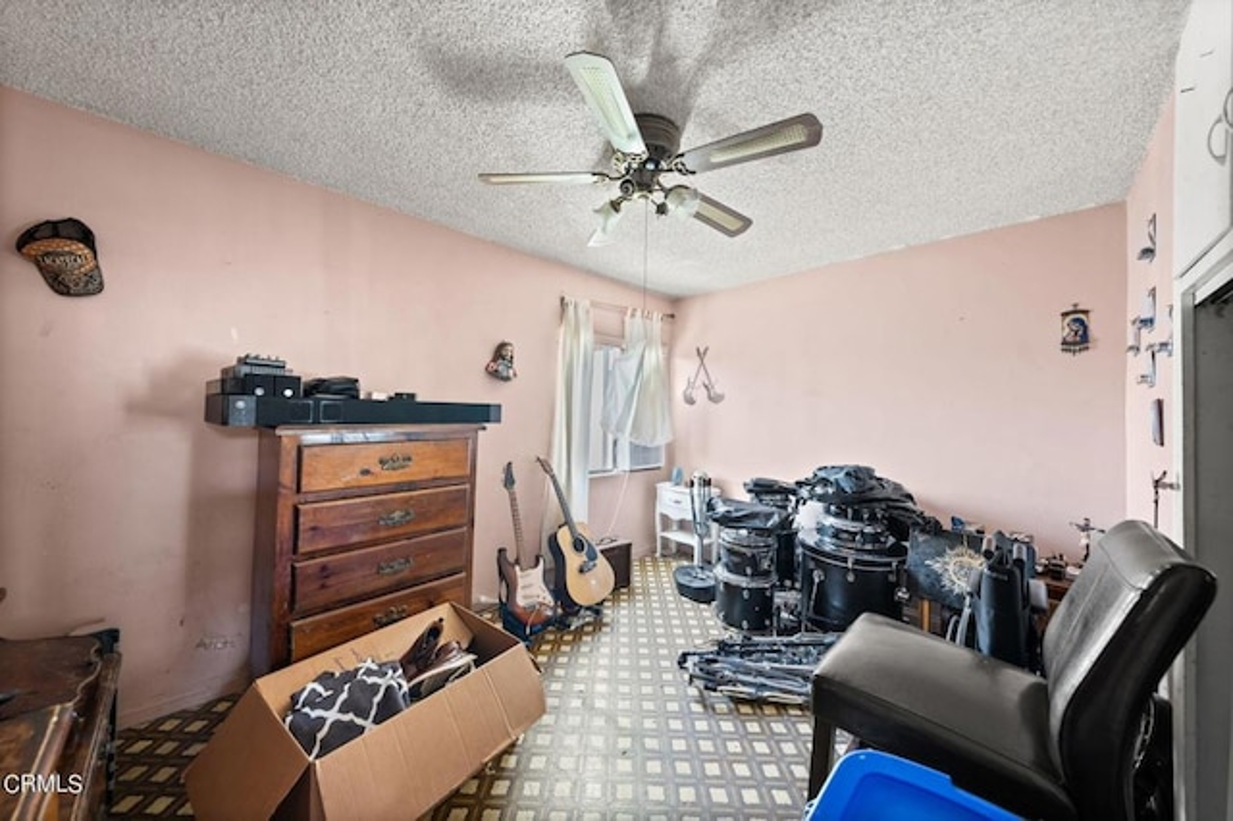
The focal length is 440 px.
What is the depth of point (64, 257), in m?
1.51
